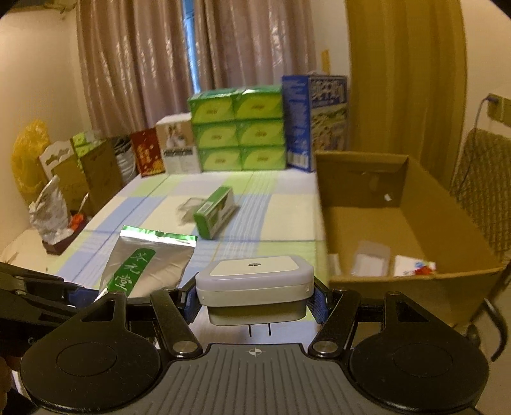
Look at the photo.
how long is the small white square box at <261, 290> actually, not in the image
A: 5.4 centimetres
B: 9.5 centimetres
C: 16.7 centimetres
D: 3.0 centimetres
A: 5.4 centimetres
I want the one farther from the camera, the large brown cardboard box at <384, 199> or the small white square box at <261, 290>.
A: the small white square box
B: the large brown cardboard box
B: the large brown cardboard box
